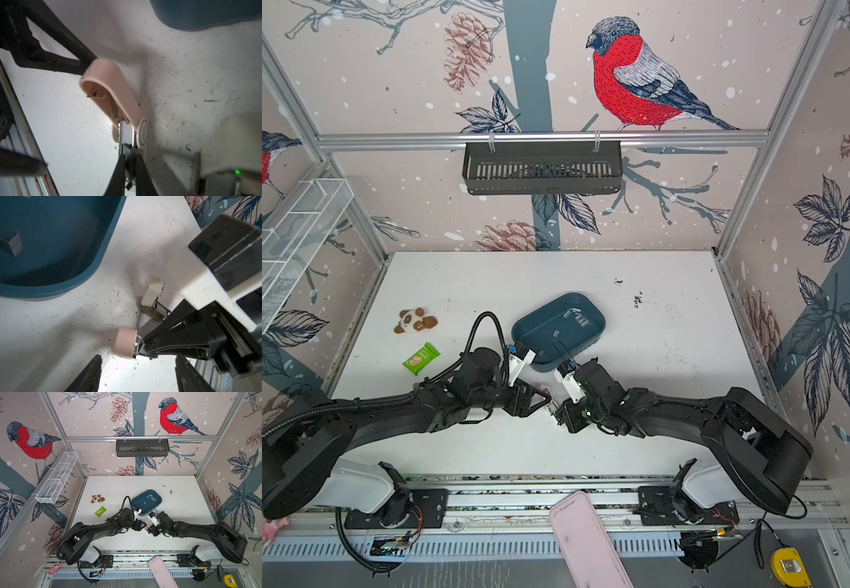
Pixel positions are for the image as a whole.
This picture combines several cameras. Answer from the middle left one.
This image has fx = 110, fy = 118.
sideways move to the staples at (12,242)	10.9 centimeters to the left
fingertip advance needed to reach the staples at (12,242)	4.8 centimeters
